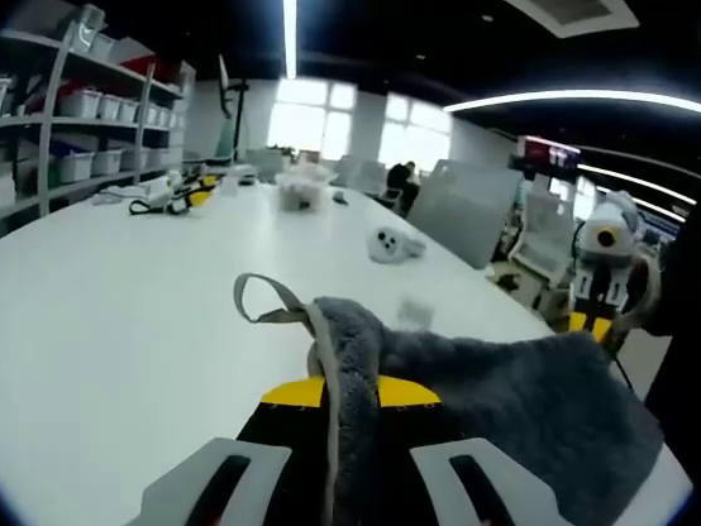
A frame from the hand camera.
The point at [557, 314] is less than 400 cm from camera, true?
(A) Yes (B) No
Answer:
(A) Yes
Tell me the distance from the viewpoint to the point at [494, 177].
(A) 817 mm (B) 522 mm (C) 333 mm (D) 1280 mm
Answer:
(A) 817 mm
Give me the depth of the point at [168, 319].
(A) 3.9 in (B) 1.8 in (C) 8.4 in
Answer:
(C) 8.4 in
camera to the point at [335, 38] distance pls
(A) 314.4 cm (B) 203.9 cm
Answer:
(A) 314.4 cm
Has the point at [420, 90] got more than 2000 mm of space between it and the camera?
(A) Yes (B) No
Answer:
(A) Yes
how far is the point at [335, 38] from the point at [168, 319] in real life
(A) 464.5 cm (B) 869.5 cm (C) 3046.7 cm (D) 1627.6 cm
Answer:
(A) 464.5 cm
